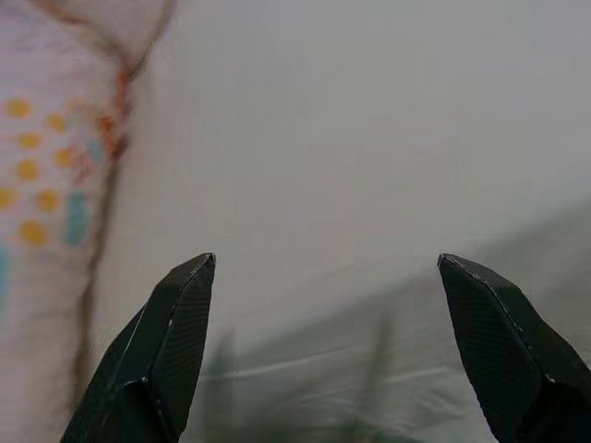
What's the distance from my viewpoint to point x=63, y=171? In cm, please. Depth: 27.3 centimetres.
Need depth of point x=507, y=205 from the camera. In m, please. The camera is 0.169 metres from point x=507, y=205.
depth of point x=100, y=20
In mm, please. It's roughly 394 millimetres from the lens.
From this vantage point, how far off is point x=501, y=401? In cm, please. Estimated at 7.9 centimetres.
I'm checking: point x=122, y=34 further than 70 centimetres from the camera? no
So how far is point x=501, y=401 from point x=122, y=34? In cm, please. I get 48.1 centimetres.
